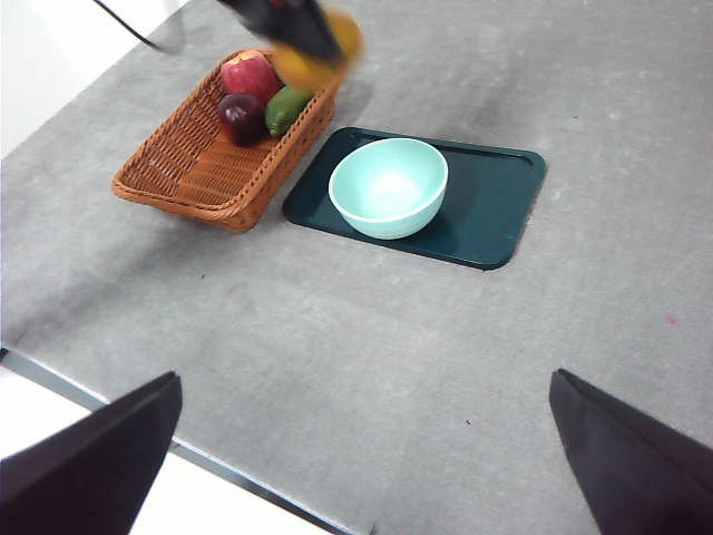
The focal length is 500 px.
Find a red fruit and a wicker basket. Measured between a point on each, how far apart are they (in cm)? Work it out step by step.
Red fruit: at (241, 112), depth ≈ 62.1 cm
Wicker basket: at (186, 172), depth ≈ 65.6 cm
Gap across the image ≈ 10.5 cm
Depth gap = 65.6 - 62.1 = 3.5 cm
Straight-line distance = sqrt(gap across the image^2 + depth gap^2) = sqrt(10.5^2 + 3.5^2) = 11.1 cm
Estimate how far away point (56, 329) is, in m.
0.549
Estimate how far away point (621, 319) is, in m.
0.425
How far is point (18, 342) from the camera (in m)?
0.549
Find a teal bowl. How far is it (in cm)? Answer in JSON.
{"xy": [387, 188], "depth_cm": 55.4}
